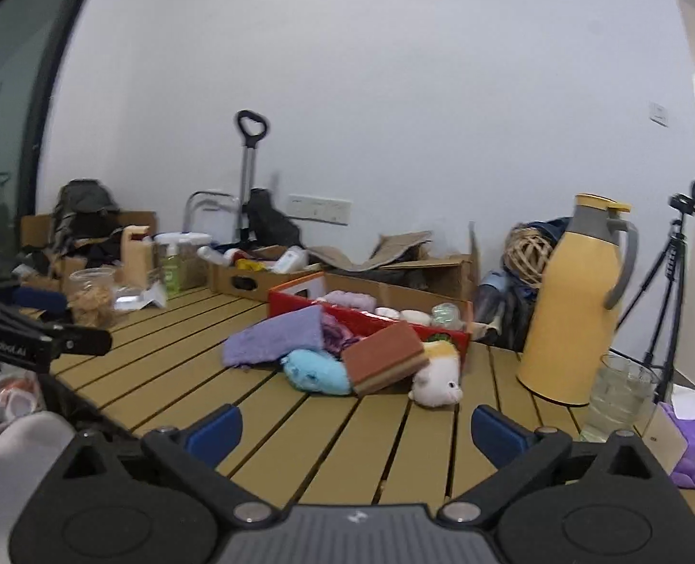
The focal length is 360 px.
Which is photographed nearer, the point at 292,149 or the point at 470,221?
the point at 470,221

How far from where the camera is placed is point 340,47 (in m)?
1.216

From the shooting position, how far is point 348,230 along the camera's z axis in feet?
4.336

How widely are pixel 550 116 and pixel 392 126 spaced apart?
1.924 feet

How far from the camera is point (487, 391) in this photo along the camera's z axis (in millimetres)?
463

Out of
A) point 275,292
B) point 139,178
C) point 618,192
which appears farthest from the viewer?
point 139,178

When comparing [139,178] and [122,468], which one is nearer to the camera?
[122,468]

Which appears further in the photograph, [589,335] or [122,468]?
[589,335]

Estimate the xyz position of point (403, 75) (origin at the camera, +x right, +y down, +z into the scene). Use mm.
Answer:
(201, -786, 1170)

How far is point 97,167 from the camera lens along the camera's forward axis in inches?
65.03

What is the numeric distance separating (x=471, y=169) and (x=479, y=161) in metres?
0.041

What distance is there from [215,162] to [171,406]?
134.6 cm

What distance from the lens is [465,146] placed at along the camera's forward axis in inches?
45.21

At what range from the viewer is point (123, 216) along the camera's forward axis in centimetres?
152.6

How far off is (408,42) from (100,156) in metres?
1.743

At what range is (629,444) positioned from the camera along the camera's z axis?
63mm

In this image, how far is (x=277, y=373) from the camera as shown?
17.72 inches

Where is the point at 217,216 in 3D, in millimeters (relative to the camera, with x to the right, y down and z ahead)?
(-566, -297, 1472)

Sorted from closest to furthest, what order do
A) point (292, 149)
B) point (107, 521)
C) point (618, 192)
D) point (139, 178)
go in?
1. point (107, 521)
2. point (618, 192)
3. point (292, 149)
4. point (139, 178)

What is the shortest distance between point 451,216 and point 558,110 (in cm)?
59.4

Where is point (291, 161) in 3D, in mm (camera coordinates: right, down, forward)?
(-221, -481, 1350)

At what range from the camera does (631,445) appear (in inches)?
2.44

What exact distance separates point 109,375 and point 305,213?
107.6cm
